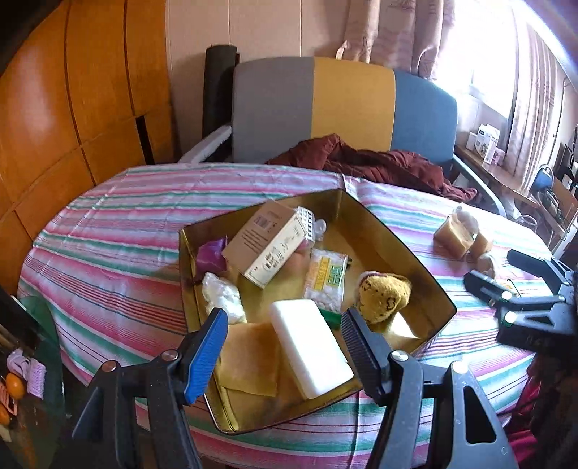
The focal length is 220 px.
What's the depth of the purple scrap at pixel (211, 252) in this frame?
287 millimeters

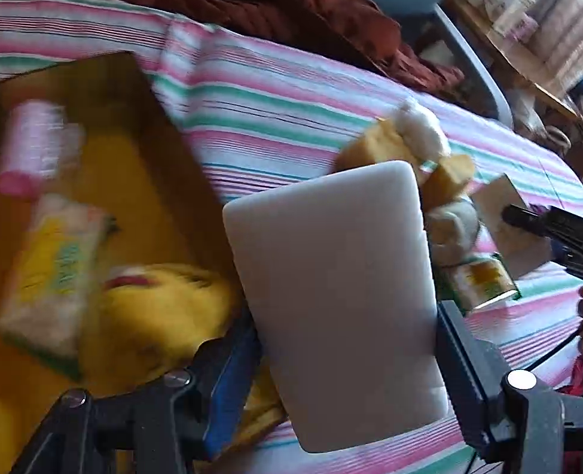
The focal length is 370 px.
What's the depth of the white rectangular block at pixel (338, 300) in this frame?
104 millimeters

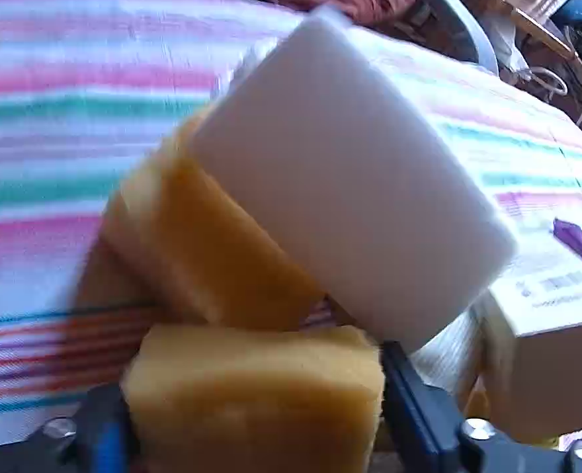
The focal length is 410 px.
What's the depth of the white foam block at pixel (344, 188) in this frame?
113 millimeters

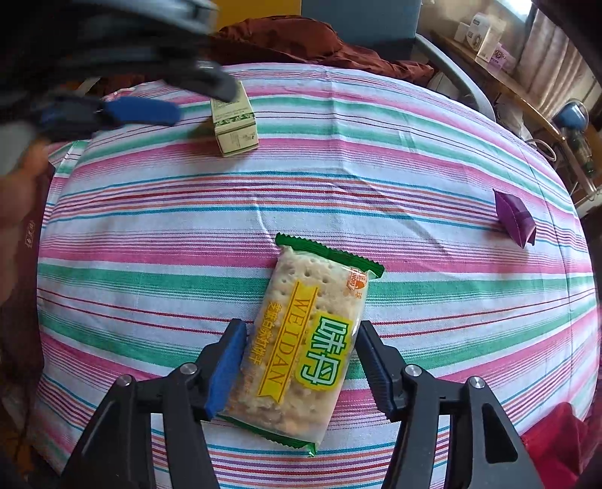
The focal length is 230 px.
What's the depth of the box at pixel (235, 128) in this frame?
141 millimeters

